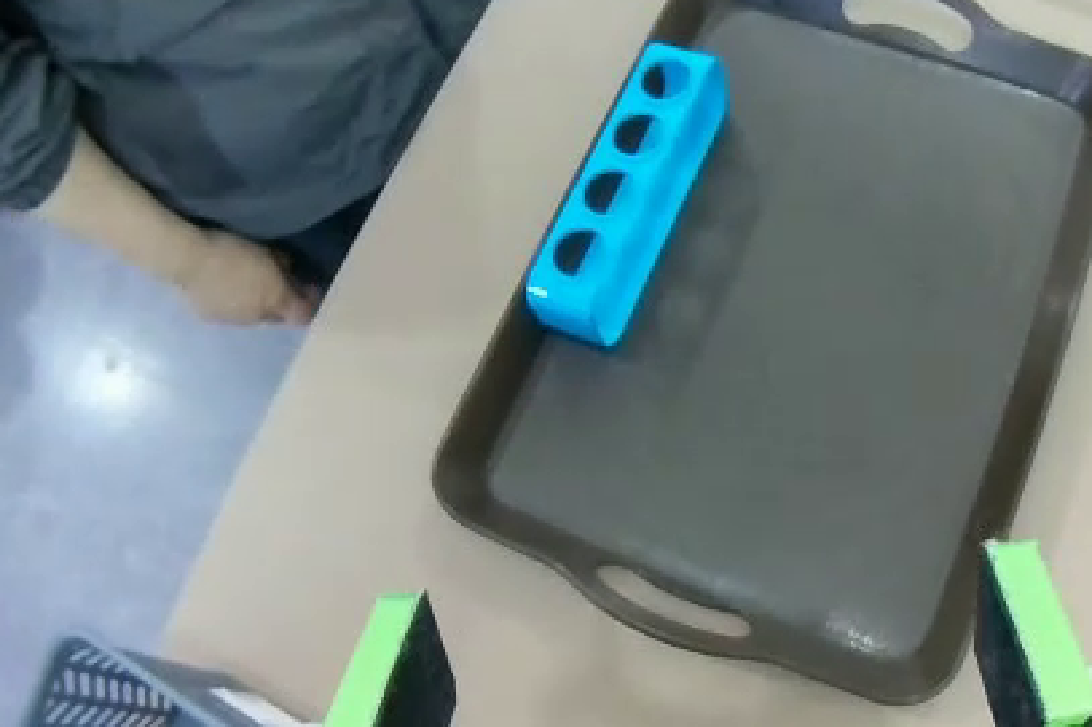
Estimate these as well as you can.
[request] Please tell me how long the rack is.
Options: 3 inches | 28 inches | 14 inches | 7 inches
[reply] 7 inches
